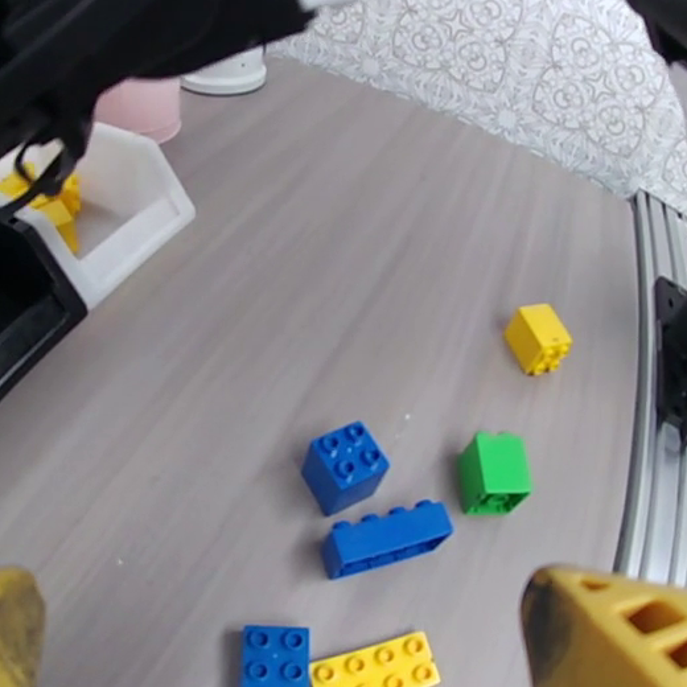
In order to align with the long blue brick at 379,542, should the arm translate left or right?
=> Right
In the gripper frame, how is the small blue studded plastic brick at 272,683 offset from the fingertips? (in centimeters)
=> Left: 0.2 centimeters, then down: 15.8 centimeters, then forward: 6.4 centimeters
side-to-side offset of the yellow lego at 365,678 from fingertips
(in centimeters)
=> Right: 4.4 centimeters
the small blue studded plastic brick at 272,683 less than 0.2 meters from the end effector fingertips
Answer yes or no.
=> Yes
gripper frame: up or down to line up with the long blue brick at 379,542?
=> Down
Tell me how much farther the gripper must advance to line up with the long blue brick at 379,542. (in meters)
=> Around 0.126 meters
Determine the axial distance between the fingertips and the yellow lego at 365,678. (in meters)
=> Around 0.071 meters
